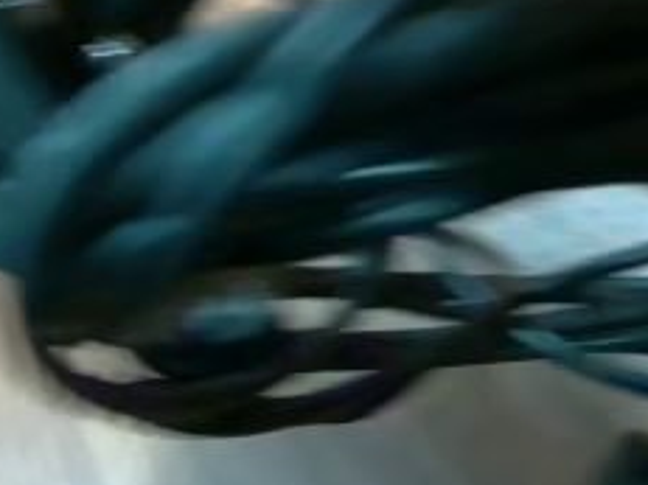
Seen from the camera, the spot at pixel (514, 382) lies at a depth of 238 millimetres.
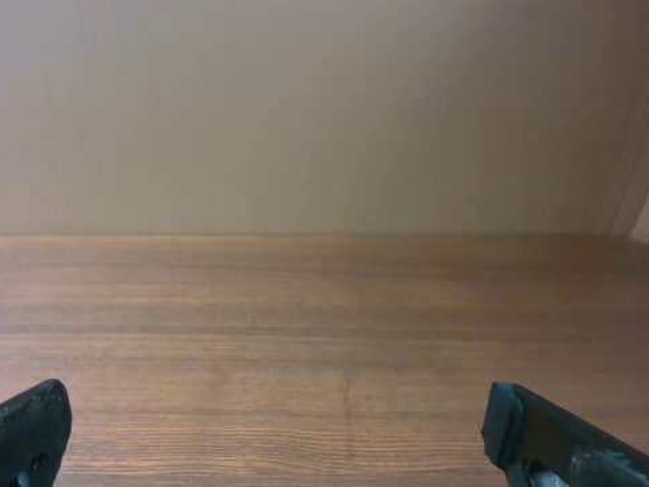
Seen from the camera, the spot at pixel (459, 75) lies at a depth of 562 millimetres.
